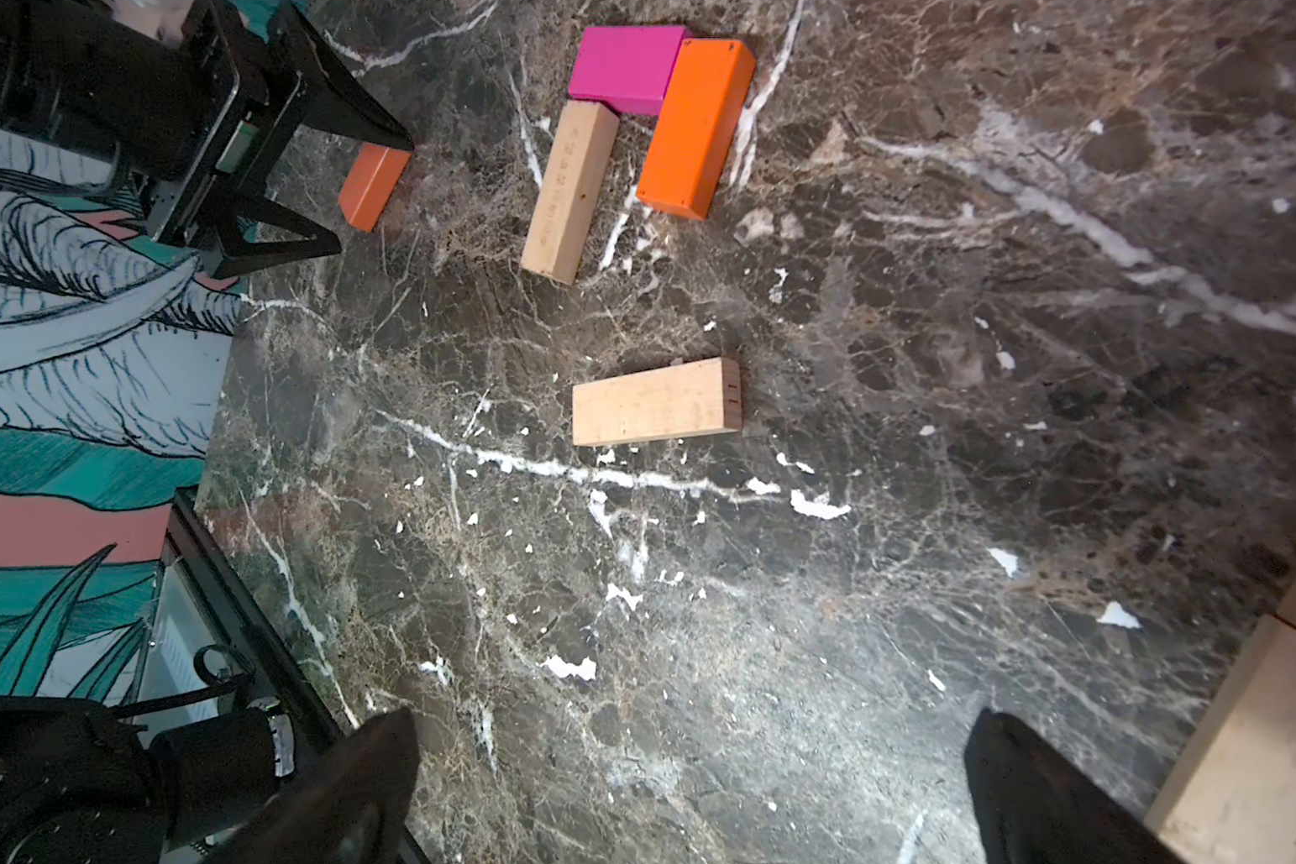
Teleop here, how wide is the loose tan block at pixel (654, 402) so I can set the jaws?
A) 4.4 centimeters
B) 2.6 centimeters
B)
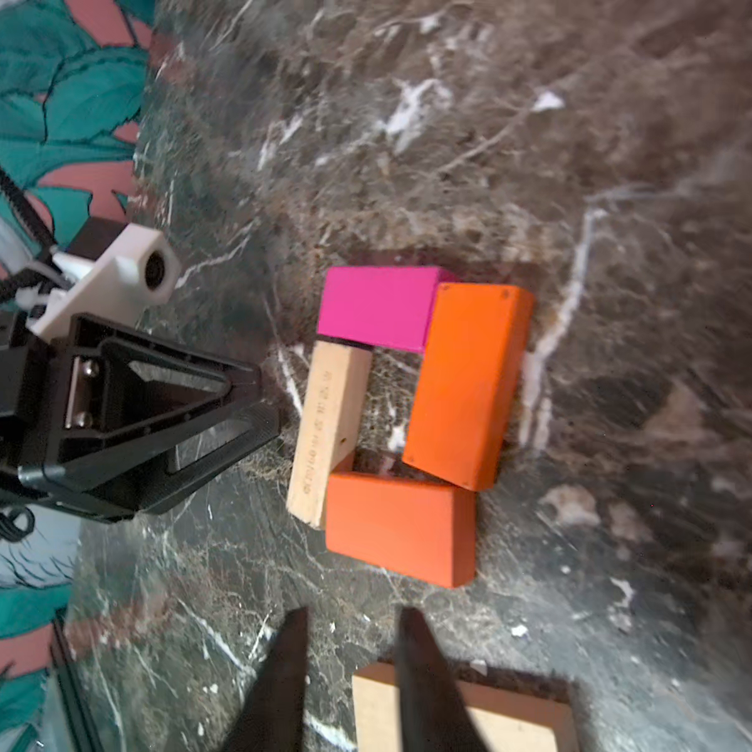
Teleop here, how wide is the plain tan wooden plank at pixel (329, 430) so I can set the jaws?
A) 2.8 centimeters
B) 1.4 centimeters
A)
